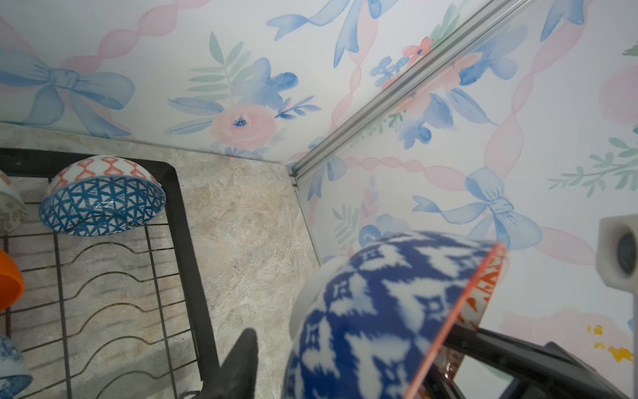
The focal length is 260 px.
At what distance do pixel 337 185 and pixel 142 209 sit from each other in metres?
0.455

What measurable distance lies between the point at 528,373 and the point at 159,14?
41.9 cm

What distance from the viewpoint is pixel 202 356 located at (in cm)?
31.2

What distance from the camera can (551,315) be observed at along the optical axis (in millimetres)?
432

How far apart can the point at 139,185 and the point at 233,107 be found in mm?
221

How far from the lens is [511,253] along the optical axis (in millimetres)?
464

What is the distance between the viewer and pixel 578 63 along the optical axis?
0.419 m

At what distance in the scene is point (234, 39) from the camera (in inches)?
13.46

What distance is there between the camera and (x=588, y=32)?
413 mm

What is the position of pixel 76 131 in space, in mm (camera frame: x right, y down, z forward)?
(-365, -96, 361)

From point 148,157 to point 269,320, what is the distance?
334mm

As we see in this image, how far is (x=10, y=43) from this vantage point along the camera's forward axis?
0.803ft

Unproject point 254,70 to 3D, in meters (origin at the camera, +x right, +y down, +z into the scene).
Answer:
(-0.105, -0.193, 0.399)

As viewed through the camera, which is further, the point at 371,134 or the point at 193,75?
the point at 371,134

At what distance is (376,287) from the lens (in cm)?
7.4

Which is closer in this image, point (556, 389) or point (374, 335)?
point (374, 335)

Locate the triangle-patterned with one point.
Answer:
(101,204)

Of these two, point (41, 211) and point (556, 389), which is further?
point (41, 211)
